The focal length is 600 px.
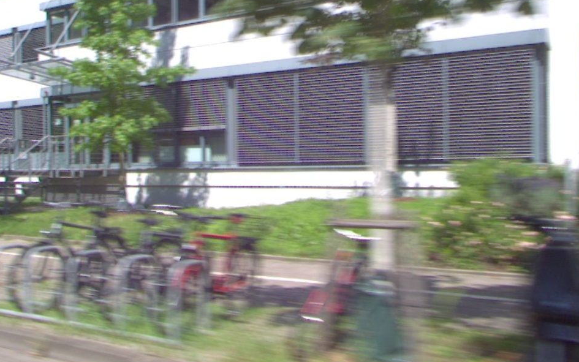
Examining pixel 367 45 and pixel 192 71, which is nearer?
pixel 367 45

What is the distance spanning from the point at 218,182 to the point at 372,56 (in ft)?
44.9

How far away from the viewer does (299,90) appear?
16.6 meters

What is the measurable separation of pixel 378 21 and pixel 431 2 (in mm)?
430

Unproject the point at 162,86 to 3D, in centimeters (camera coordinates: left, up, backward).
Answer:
(341, 245, -1582)

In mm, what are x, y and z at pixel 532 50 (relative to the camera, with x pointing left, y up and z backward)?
(-5425, 2833, -13815)

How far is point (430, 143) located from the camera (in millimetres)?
14983

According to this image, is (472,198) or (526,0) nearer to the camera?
(526,0)

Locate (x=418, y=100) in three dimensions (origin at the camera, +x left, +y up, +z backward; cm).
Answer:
(-322, 197, -1529)

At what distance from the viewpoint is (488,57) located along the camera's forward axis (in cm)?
1423

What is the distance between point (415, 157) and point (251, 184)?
479cm

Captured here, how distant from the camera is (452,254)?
8.66 metres

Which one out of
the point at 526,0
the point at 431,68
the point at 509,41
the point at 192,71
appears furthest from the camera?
the point at 192,71

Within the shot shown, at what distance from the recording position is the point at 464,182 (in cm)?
1064

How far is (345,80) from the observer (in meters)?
16.0

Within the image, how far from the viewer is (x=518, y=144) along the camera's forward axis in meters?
14.0

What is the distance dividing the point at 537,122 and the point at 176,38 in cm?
1056

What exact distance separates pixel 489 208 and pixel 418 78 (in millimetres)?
7120

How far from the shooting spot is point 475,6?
482cm

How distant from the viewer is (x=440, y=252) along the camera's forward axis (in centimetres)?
879

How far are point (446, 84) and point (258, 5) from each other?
36.5 ft

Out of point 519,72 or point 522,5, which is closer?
point 522,5

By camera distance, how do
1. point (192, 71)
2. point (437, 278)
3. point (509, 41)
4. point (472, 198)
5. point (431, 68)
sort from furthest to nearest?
point (192, 71)
point (431, 68)
point (509, 41)
point (472, 198)
point (437, 278)
